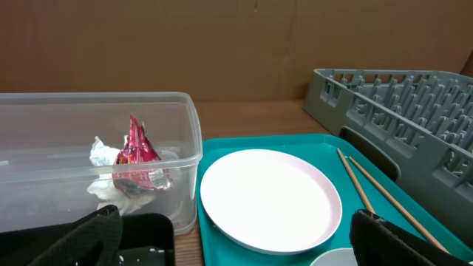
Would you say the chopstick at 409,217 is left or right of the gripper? Looks like right.
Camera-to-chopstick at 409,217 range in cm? Its depth is about 32.2 centimetres.
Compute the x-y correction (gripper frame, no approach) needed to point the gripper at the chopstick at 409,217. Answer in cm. Move 23.4 centimetres to the right and 17.1 centimetres down.
